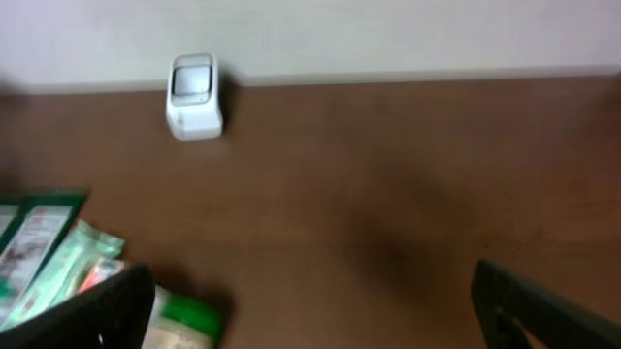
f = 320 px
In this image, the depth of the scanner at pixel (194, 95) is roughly 21.3 inches.
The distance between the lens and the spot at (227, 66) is 24.2 inches.
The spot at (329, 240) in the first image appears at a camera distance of 16.9 inches.
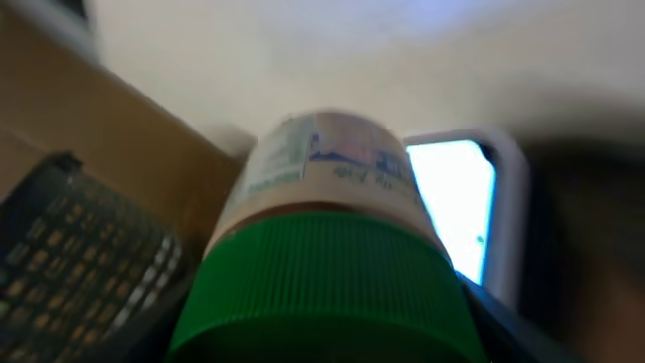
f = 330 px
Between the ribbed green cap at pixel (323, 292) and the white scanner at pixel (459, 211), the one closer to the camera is the ribbed green cap.
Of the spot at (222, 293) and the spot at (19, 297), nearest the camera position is the spot at (222, 293).
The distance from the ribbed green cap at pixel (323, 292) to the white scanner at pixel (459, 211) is 4.8 inches.
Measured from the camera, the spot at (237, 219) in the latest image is 3.0 inches away.
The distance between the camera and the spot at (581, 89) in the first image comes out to 22.6 inches.
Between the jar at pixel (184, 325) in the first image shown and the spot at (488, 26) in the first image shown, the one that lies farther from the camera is the spot at (488, 26) in the first image shown.
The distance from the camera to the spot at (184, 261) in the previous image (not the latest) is 16.8 inches.
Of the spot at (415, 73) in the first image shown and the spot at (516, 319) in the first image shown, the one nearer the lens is the spot at (516, 319) in the first image shown.
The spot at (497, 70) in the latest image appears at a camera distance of 7.4 inches.
